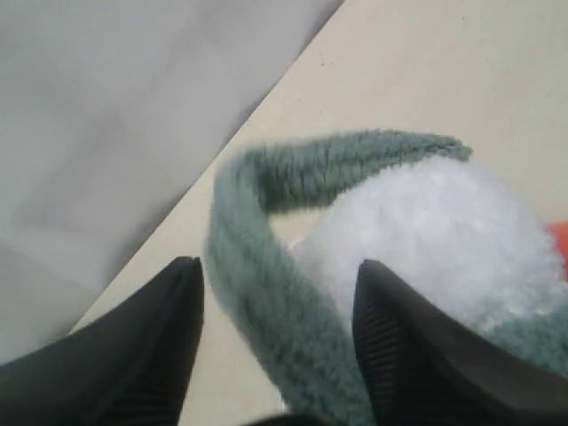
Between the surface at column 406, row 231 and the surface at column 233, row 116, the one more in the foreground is the surface at column 406, row 231.
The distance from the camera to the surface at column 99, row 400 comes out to 5.5 cm.
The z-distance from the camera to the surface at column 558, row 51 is 37.6 cm.
